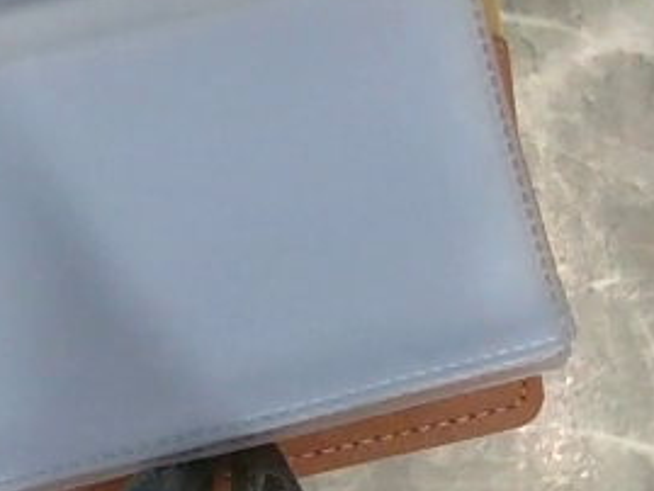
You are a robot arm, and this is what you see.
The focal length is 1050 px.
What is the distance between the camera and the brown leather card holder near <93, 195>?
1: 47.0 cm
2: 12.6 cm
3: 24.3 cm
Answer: 2
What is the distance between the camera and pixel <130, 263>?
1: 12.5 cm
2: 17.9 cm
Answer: 1
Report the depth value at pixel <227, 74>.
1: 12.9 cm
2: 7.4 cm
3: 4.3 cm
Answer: 1
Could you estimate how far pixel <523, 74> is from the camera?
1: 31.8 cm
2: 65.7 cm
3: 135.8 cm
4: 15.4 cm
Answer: 4
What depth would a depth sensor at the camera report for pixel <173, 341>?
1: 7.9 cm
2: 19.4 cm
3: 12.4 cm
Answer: 3
